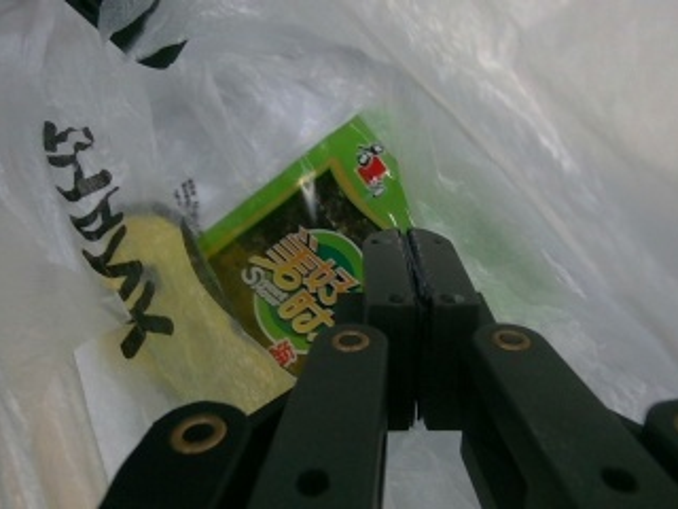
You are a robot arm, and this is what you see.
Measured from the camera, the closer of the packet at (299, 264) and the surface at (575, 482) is the surface at (575, 482).
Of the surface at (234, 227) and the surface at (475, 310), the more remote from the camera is the surface at (234, 227).
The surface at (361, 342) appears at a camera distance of 7.4 centimeters.
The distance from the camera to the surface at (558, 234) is 18.0 centimeters.
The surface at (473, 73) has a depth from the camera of 21.9 centimeters.
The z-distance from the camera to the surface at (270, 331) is 20.5 centimeters.
